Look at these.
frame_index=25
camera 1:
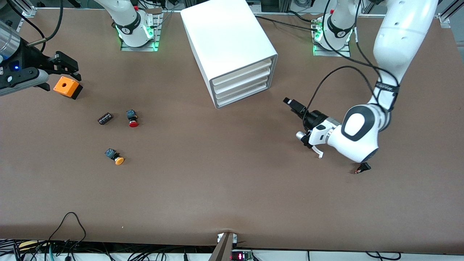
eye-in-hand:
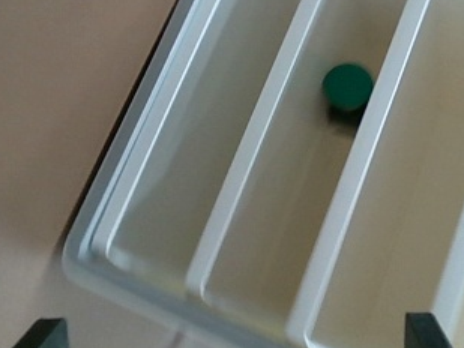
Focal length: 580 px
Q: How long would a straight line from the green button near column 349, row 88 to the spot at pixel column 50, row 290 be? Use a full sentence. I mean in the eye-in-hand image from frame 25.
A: The distance separating the green button near column 349, row 88 and the spot at pixel column 50, row 290 is roughly 25.1 centimetres.
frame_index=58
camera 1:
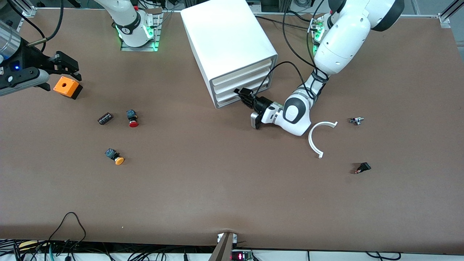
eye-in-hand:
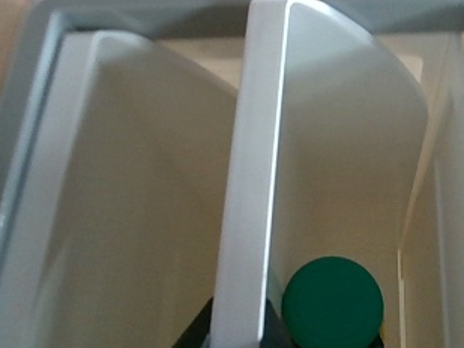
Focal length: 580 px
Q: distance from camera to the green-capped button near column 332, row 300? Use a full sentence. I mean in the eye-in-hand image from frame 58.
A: From where the picture was taken, the green-capped button near column 332, row 300 is about 24.9 centimetres away.
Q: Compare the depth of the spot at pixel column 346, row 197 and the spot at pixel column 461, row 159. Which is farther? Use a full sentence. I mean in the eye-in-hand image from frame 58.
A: Of the spot at pixel column 346, row 197 and the spot at pixel column 461, row 159, the one with the larger depth is the spot at pixel column 346, row 197.
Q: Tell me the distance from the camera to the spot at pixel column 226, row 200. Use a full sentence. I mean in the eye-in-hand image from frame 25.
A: Measured from the camera, the spot at pixel column 226, row 200 is 34.2 centimetres away.
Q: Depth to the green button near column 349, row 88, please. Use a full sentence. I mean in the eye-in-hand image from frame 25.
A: Looking through the camera, the green button near column 349, row 88 is about 43.7 centimetres away.
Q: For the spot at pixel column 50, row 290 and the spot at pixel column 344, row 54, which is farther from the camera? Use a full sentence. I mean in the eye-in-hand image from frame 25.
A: Comparing how far the spot at pixel column 50, row 290 and the spot at pixel column 344, row 54 are from the camera, the farther is the spot at pixel column 344, row 54.
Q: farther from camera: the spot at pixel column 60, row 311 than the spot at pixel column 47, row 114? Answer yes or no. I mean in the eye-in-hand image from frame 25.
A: yes
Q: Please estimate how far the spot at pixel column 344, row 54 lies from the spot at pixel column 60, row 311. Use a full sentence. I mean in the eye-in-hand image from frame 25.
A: The spot at pixel column 344, row 54 and the spot at pixel column 60, row 311 are 27.5 centimetres apart.
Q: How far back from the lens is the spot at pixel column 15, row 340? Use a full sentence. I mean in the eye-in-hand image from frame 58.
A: The camera sees the spot at pixel column 15, row 340 at a depth of 16.2 centimetres.
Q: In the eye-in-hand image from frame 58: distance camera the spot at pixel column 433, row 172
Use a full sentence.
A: Along the camera's viewing axis, the spot at pixel column 433, row 172 is 23.2 centimetres out.
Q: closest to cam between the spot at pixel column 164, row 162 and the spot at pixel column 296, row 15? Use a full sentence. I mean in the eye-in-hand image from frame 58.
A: Between the spot at pixel column 164, row 162 and the spot at pixel column 296, row 15, the one that comes first in depth is the spot at pixel column 296, row 15.
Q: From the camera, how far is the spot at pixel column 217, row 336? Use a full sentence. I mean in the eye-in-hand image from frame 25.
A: The spot at pixel column 217, row 336 has a depth from the camera of 32.5 centimetres.
